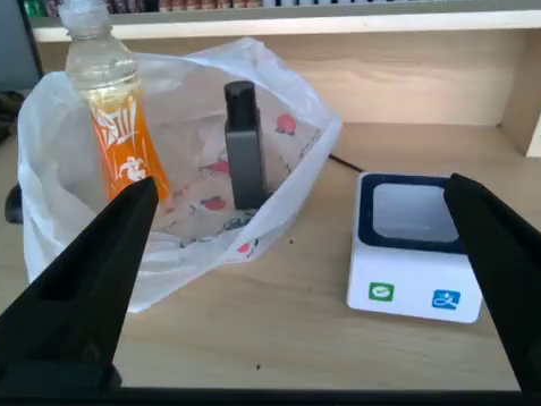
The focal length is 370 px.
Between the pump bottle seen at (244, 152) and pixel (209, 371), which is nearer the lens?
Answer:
Pixel (209, 371).
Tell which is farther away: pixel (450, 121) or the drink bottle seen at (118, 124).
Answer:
Pixel (450, 121).
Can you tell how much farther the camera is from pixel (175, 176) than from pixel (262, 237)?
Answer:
4.8in.
